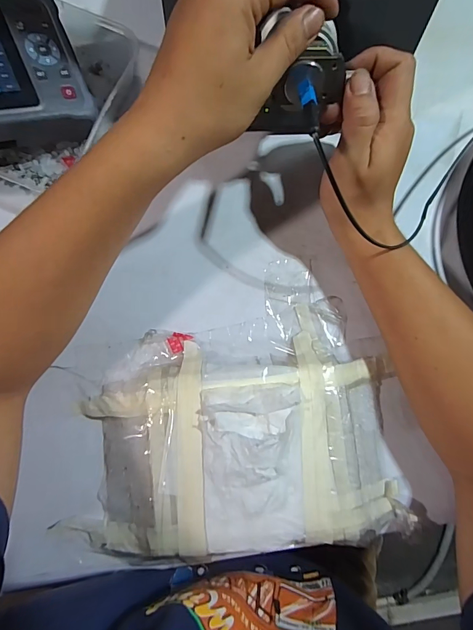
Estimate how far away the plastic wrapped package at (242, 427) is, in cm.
29.8
